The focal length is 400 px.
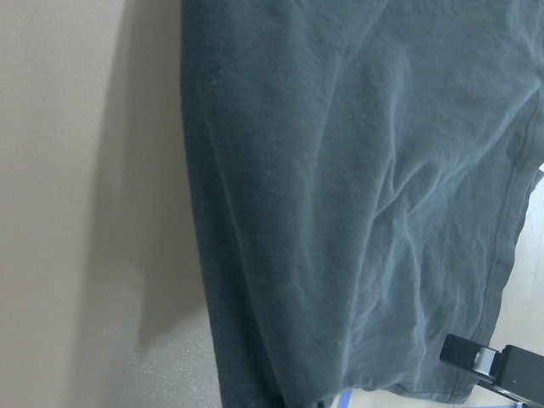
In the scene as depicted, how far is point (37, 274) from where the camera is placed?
159 millimetres

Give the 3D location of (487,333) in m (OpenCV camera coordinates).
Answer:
(0.193, 0.114, 0.354)

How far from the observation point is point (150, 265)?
0.18m

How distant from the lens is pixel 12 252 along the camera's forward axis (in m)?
0.15

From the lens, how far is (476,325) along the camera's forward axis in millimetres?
342

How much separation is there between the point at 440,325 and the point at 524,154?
0.17 metres

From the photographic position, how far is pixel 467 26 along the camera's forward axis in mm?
286

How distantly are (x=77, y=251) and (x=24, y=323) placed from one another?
0.03 m

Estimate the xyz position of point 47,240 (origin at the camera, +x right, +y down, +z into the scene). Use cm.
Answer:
(-9.1, 1.4, 16.0)

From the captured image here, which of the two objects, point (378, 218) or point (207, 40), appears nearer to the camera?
point (207, 40)

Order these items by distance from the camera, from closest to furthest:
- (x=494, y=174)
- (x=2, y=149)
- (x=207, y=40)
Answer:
(x=2, y=149) < (x=207, y=40) < (x=494, y=174)

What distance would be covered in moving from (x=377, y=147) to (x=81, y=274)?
0.16 meters

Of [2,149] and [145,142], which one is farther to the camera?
[145,142]

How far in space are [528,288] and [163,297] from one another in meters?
0.37

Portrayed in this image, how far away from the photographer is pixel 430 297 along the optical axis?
0.991 ft

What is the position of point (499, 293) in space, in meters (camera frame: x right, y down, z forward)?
(0.205, 0.079, 0.357)

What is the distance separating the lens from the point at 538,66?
0.34 m

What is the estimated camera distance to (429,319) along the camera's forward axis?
12.04 inches

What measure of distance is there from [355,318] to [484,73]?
8.20 inches

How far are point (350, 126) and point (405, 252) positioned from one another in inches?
4.24

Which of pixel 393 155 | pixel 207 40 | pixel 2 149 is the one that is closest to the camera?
pixel 2 149

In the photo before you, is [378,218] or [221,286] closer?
[221,286]

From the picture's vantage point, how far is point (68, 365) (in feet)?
0.55
